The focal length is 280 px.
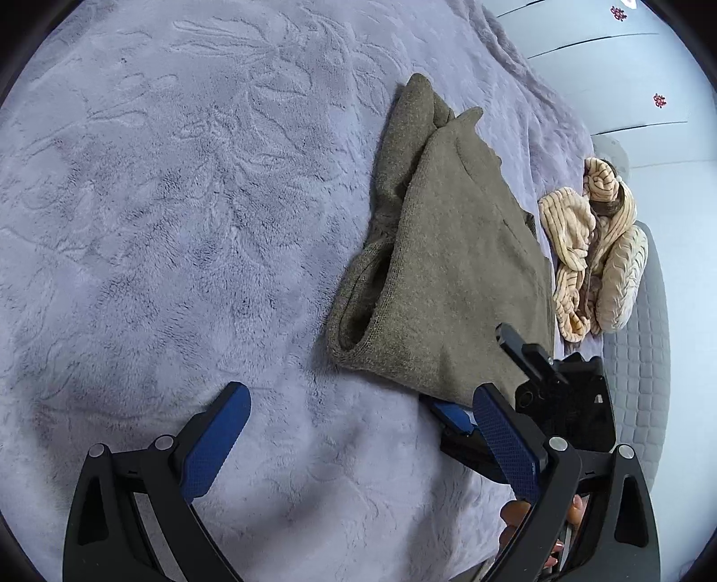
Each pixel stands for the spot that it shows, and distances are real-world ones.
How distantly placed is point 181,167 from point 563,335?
741 mm

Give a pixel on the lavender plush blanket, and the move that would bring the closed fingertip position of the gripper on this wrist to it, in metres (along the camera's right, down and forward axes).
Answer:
[179,215], offset (-0.077, -0.075, -0.032)

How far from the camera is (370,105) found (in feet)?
0.562

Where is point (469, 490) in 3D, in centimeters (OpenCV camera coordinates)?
(12.7, 20.9, 24.3)

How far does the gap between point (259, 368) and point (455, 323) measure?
0.471 feet

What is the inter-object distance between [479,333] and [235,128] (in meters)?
0.235

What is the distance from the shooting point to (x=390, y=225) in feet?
0.551

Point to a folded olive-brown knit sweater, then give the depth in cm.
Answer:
(453, 278), 19.6 cm

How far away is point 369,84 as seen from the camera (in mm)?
172

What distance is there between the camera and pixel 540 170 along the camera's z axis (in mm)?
452

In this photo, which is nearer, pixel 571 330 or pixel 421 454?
pixel 421 454

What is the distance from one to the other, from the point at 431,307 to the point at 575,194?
1.962ft

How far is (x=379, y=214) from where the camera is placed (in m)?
0.174

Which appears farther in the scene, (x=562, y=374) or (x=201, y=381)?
(x=562, y=374)

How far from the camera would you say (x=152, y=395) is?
88 millimetres

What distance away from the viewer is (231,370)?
11.3 centimetres

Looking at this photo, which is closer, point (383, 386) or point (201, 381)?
point (201, 381)

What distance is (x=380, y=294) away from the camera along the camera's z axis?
0.146 meters

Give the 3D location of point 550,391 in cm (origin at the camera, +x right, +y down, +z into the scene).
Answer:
(13.8, 6.1, 15.5)
